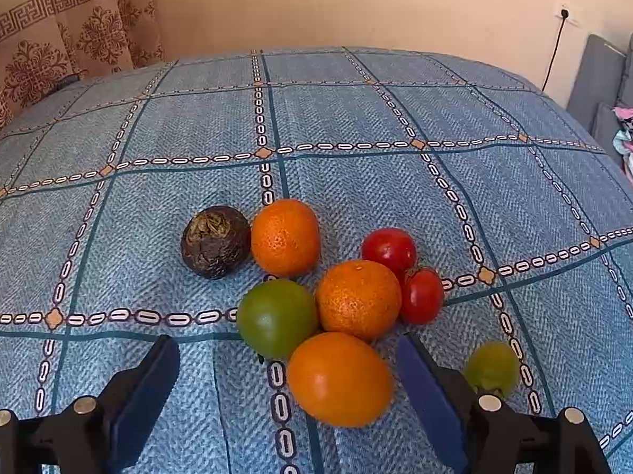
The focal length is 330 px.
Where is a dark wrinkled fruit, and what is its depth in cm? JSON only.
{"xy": [215, 241], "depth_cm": 16.0}
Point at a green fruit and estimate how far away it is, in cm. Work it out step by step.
Position in the image: (277, 319)
Edges: (247, 344), (308, 289)
Size in pixels = √((308 − 247)² + (344 − 289)²) = 82 px
Actual size ≈ 3.4 cm
Distance = focal length × actual size / size in pixels = 330 × 3.4 / 82 = 13.7 cm
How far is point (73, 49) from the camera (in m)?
0.460
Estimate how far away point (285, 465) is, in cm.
11.4
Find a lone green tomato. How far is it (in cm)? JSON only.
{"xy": [493, 368], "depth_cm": 11.3}
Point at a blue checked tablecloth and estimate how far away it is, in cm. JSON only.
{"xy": [344, 113], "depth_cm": 27.2}
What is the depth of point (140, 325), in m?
0.150
